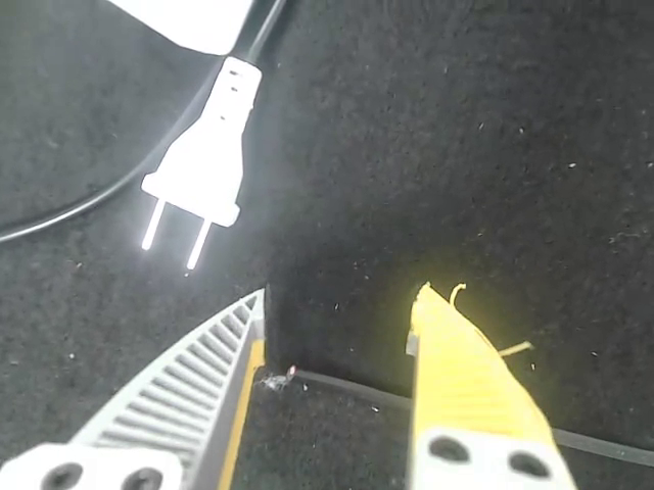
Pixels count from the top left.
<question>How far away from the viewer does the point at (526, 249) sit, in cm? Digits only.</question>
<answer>13.9</answer>
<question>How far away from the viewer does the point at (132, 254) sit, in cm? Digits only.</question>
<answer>13.1</answer>
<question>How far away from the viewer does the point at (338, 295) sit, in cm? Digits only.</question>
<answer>13.8</answer>
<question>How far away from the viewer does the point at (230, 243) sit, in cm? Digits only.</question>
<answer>13.2</answer>
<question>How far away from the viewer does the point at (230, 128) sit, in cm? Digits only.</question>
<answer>11.6</answer>
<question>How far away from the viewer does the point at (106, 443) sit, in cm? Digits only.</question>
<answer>7.6</answer>
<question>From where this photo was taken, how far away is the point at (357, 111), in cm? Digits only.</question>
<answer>12.7</answer>
